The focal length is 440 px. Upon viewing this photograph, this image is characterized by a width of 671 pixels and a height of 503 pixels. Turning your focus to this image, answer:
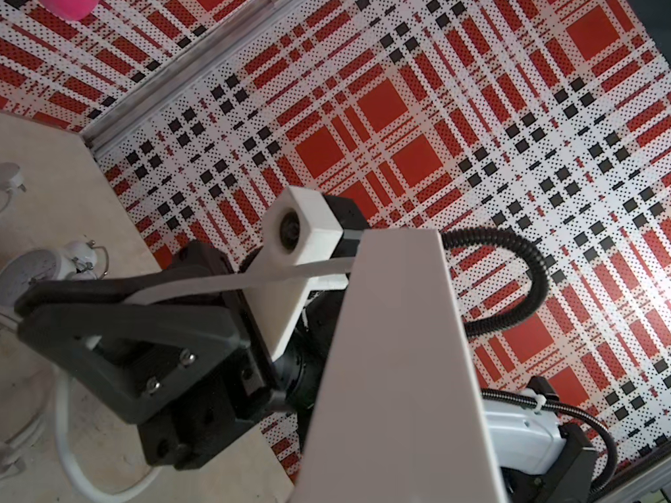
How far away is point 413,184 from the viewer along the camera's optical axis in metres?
0.81

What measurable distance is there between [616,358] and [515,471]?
1.576 feet

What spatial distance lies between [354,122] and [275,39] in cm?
20.8

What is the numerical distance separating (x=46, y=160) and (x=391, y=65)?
0.57m

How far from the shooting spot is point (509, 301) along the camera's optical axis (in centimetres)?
77.4

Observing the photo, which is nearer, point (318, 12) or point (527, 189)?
point (527, 189)

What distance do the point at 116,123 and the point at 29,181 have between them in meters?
0.26

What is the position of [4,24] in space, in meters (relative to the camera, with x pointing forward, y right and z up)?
(0.654, -0.429, 0.281)

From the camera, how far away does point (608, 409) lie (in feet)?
2.43

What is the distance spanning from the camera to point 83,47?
2.436ft

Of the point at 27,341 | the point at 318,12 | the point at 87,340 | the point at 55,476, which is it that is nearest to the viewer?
the point at 27,341

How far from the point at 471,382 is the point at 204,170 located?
861 mm

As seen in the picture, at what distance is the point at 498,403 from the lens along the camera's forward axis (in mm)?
399

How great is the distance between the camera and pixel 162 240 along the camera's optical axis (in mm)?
906

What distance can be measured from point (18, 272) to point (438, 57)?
683 mm

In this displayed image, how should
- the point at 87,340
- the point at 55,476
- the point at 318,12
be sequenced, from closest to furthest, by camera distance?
1. the point at 87,340
2. the point at 55,476
3. the point at 318,12

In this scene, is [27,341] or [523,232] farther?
[523,232]

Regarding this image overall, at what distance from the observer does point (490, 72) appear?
0.77 metres

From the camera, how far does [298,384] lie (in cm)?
29.5

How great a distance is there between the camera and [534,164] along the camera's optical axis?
758mm

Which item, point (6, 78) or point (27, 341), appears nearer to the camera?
point (27, 341)

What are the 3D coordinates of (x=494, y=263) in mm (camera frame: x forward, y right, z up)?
(777, 294, -20)

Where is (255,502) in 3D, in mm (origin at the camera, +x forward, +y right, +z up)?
(684, -113, -351)
